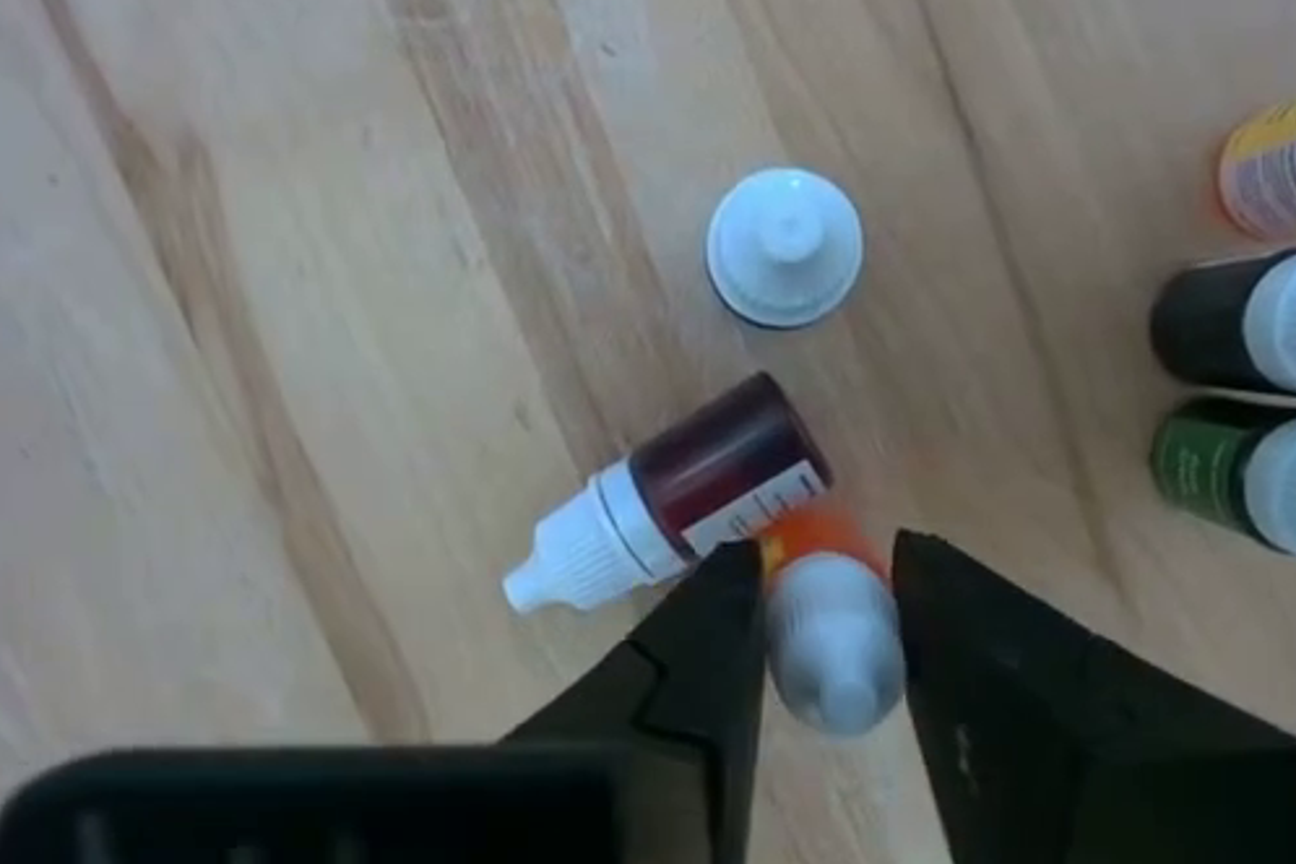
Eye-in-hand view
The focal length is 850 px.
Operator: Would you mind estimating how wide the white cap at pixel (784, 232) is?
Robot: 0.7 in
